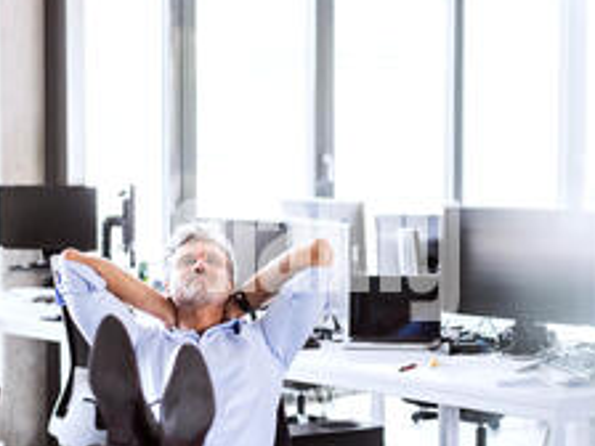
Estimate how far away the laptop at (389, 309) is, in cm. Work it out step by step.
Opposite edges: (348, 309), (440, 309)
Real span: about 32.3 cm
Apparent span = 440 - 348 = 92 px
Focal length: about 1300 px
Distance from the camera = focal length * real span / apparent span = 1300 * 32.3 / 92 = 456.4 cm
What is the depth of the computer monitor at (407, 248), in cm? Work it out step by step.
Opposite edges: (375, 244), (439, 244)
Real span: about 24.1 cm
Apparent span = 439 - 375 = 64 px
Distance from the camera = focal length * real span / apparent span = 1300 * 24.1 / 64 = 489.5 cm
